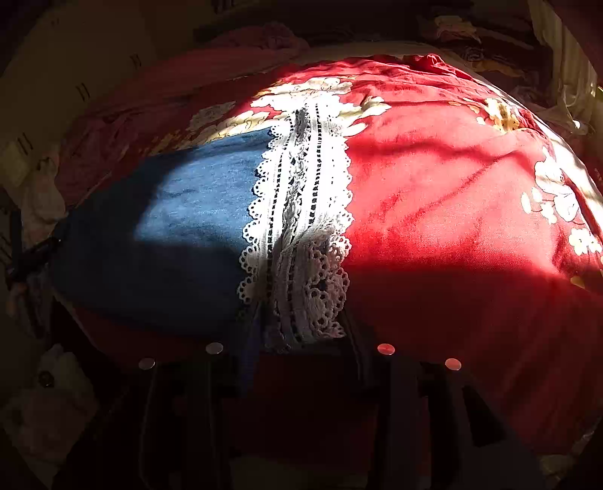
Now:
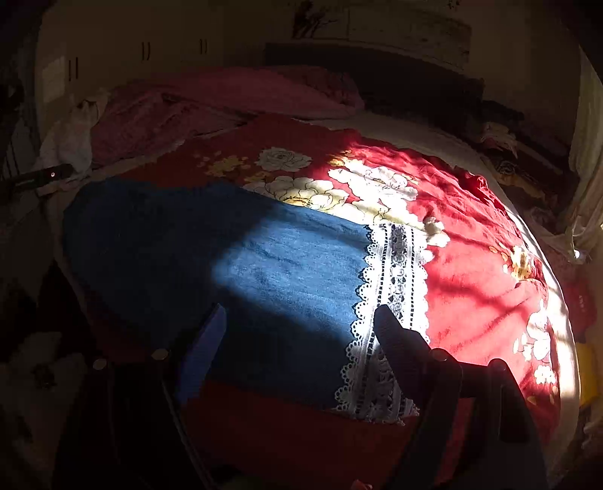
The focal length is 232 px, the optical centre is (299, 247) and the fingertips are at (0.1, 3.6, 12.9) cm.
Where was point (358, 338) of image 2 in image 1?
[253, 242]
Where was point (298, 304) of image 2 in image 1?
[190, 226]
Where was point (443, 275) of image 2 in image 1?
[381, 138]
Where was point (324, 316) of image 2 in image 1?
[212, 227]
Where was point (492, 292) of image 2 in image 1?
[464, 142]
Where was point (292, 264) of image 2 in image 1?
[189, 192]
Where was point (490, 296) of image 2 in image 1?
[462, 146]
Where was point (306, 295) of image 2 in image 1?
[196, 214]
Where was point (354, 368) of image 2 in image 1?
[253, 282]
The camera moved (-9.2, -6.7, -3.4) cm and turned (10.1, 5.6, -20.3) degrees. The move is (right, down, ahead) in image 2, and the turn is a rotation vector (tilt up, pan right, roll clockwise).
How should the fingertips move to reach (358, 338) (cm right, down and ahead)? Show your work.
Same point in image 1: (253, 242)
Lens distortion: small
With the camera's turn undone = (253, 242) rotated by (-10.1, -5.6, 20.3) degrees = (226, 262)
Shift in x = 226 - 358 = -132 px
Pixels from centre = 226 - 299 = -73 px
Depth = (focal length × move right - pixels from centre × move ahead) / shift = (232 × (-9.2) - (-73) × (-3.4)) / (-132) = (-2134.4 - 248.2) / (-132) = -2382.6 / (-132) = 18.1 cm
Right of the camera ≈ 5.0 cm
Down from the camera ≈ 7.7 cm
From the fingertips = (right, down, depth) - fingertips = (5.0, 7.7, 18.1) - (0.1, 3.6, 12.9) = (4.9, 4.1, 5.2) cm
Between the fingers? no
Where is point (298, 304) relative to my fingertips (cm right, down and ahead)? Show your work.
Same point in image 1: (190, 226)
Lens distortion: small
With the camera's turn undone = (190, 226) rotated by (-10.1, -5.6, 20.3) degrees = (171, 224)
Shift in x = 171 - 298 = -127 px
Pixels from centre = 171 - 299 = -128 px
Depth = (focal length × move right - pixels from centre × move ahead) / shift = (232 × (-9.2) - (-128) × (-3.4)) / (-127) = (-2134.4 - 435.2) / (-127) = -2569.6 / (-127) = 20.2 cm
Right of the camera = (x - centre x) × depth / focal length = (298 - 299) × 20.2 / 232 = -0.1 cm
Down from the camera = (y - centre y) × depth / focal length = (304 - 247) × 20.2 / 232 = 5.0 cm
From the fingertips = (right, down, depth) - fingertips = (-0.1, 5.0, 20.2) - (0.1, 3.6, 12.9) = (-0.2, 1.4, 7.3) cm
Between the fingers? no
